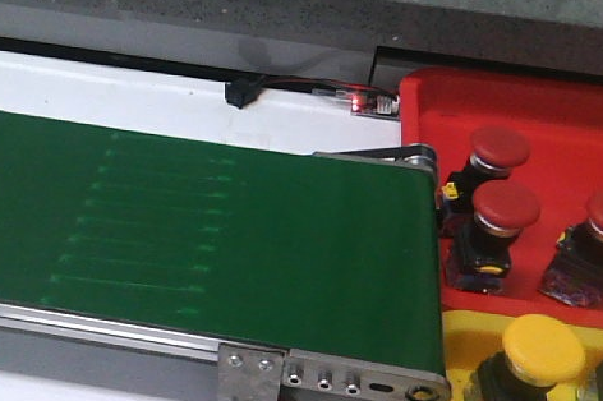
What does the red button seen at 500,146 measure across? 0.035 m.
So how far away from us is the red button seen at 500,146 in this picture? 0.399 m.
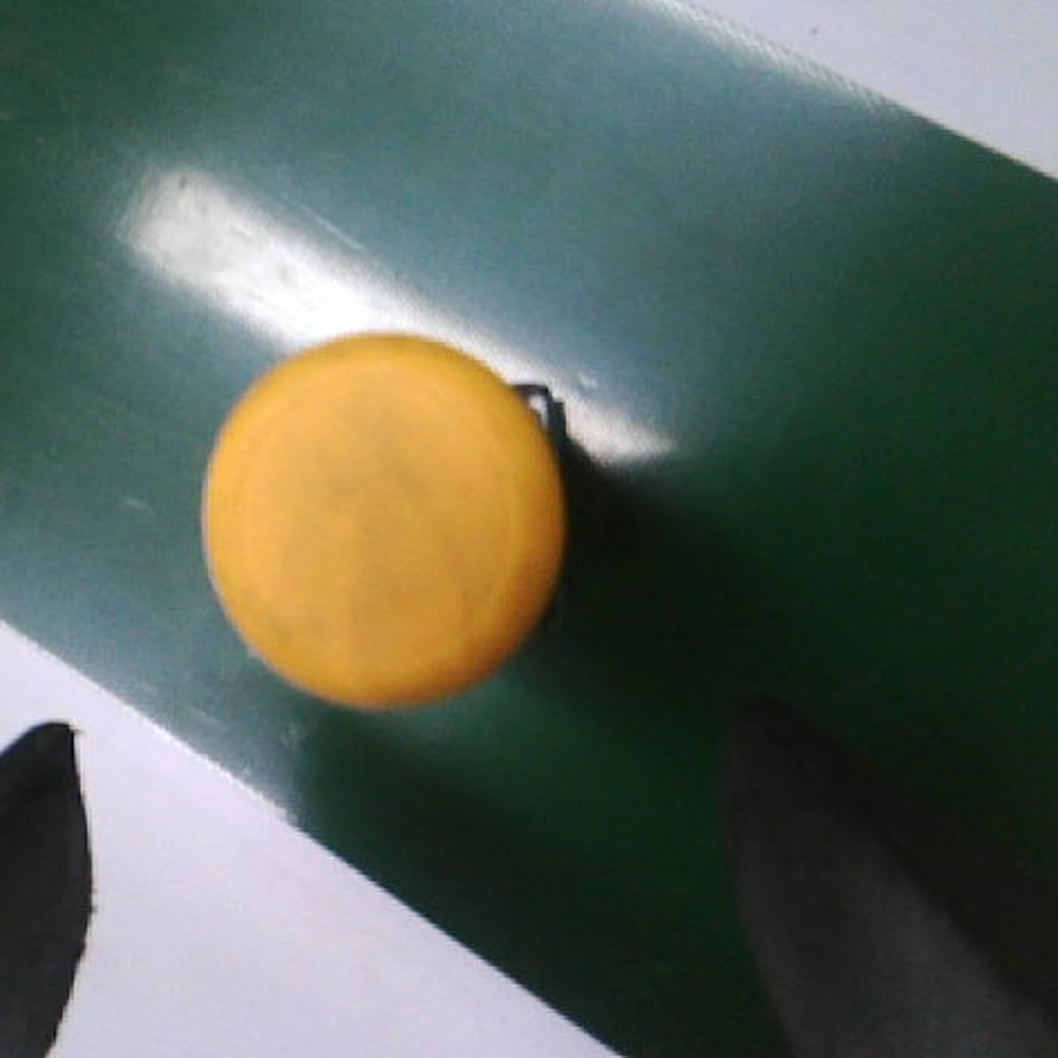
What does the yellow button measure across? 0.037 m.
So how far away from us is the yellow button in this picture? 0.107 m.
